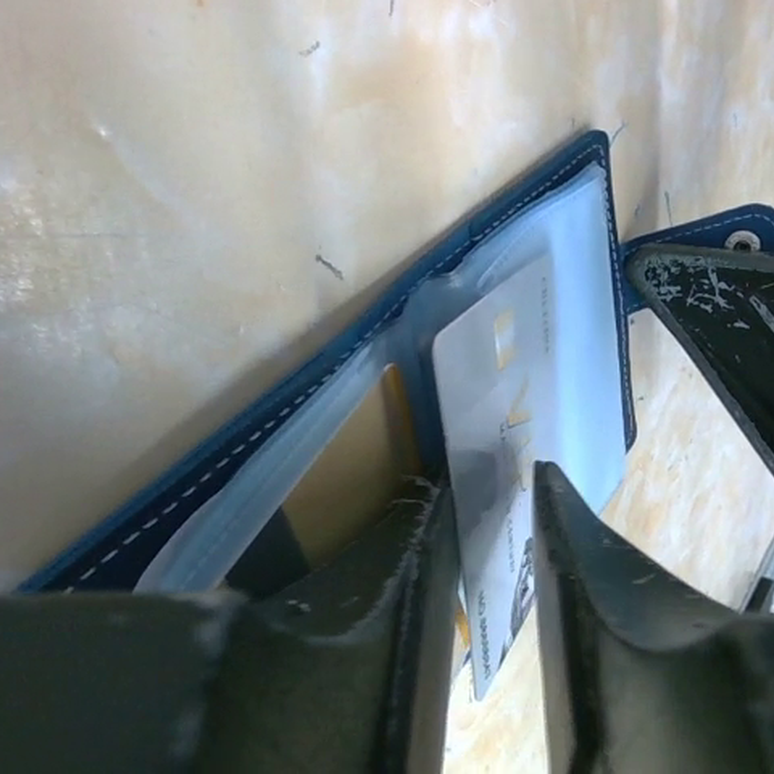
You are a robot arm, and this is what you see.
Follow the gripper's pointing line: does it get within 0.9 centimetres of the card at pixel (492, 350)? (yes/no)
no

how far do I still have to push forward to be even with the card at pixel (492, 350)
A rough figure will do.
2 centimetres

